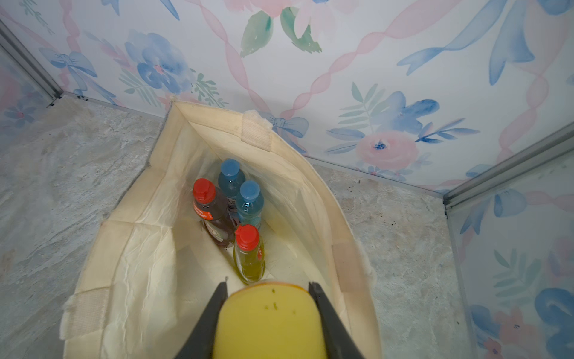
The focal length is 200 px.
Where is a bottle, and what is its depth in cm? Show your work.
Pixel: (210, 201)
Edge pixels: (203, 219), (226, 204)
Span in the image = √((226 − 203)² + (219 − 204)²) = 27 px
Actual span ≈ 4.1 cm
Depth = focal length × actual span / span in the image = 200 × 4.1 / 27 = 30.4 cm
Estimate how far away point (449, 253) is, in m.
0.474
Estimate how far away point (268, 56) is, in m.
0.398
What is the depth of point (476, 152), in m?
0.454
